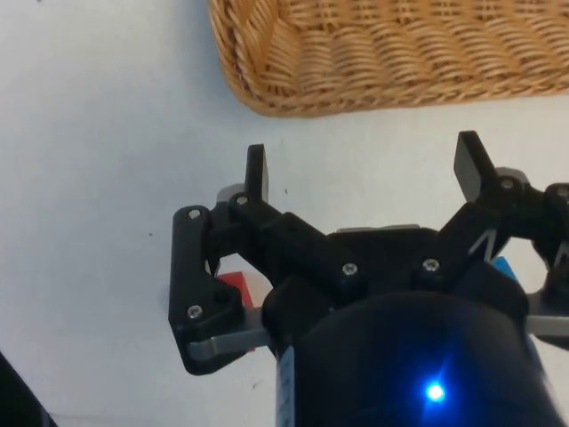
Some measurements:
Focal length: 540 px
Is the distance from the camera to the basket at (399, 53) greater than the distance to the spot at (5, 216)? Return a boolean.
false
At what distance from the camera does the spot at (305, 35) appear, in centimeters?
About 32.3 centimeters from the camera.
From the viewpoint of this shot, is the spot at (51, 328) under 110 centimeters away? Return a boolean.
true
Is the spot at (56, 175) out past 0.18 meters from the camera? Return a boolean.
true
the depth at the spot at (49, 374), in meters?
Estimated at 0.536 meters.
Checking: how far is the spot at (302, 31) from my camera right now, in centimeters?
Its depth is about 32.3 centimeters.
